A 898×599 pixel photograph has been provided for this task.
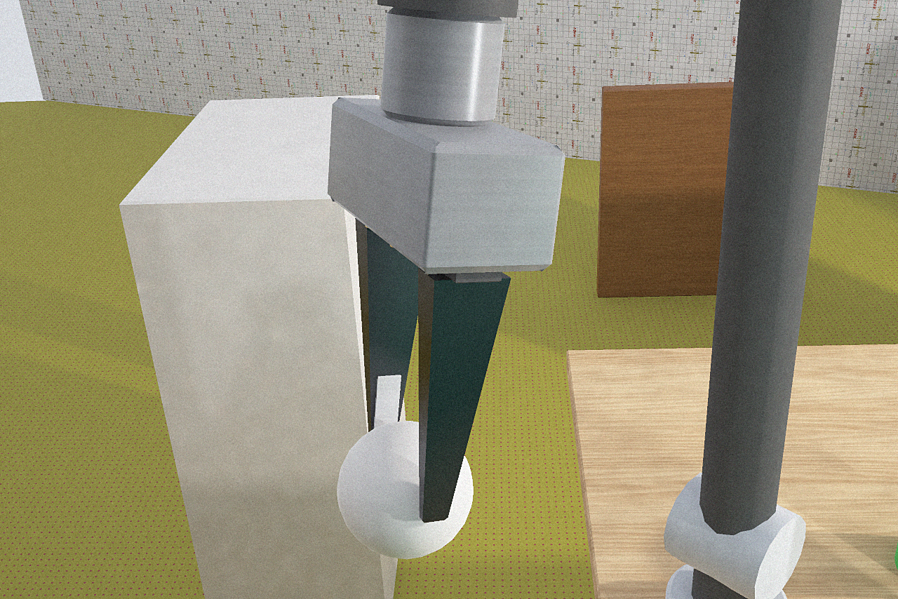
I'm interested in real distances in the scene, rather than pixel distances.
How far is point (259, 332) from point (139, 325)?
5.122 ft

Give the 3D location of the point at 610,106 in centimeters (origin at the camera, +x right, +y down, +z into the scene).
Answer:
(44.1, -52.7, 269.4)

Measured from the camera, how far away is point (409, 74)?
404 millimetres

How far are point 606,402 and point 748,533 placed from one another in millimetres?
407

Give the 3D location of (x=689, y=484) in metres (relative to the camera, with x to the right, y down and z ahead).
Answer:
(0.197, 0.151, 0.806)

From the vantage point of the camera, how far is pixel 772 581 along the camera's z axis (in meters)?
0.778

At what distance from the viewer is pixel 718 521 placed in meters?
0.768

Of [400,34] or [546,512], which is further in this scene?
[546,512]

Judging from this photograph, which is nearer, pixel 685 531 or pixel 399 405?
pixel 399 405

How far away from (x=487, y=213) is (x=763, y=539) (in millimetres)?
487

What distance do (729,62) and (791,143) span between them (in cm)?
321.4

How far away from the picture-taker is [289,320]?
59.84 inches

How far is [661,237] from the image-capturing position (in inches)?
112.98

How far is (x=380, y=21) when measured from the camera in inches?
163.82

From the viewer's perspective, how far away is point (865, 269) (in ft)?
10.033

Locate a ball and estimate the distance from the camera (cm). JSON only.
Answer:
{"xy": [394, 494], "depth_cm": 45.2}

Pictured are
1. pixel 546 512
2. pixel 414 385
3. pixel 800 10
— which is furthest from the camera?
pixel 414 385

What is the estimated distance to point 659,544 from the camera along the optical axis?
3.094 feet
